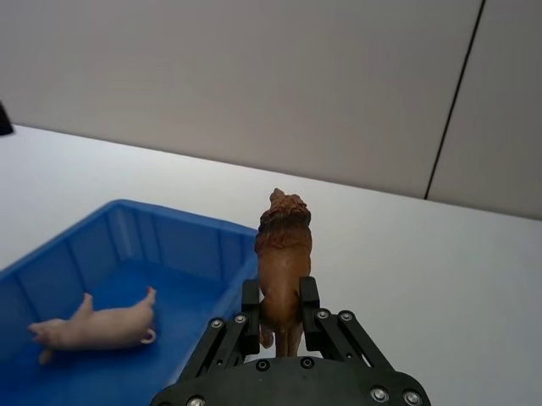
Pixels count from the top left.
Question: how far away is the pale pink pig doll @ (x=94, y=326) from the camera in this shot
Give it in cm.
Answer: approx. 25.6 centimeters

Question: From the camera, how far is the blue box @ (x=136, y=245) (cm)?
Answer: approx. 35.5 centimeters

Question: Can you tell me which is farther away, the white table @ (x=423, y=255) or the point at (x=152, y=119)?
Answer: the point at (x=152, y=119)

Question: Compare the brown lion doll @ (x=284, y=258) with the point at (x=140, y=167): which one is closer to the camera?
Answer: the brown lion doll @ (x=284, y=258)

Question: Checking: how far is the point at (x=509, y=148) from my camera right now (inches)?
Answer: approx. 16.7 inches

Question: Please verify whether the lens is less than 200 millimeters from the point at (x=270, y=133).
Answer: no

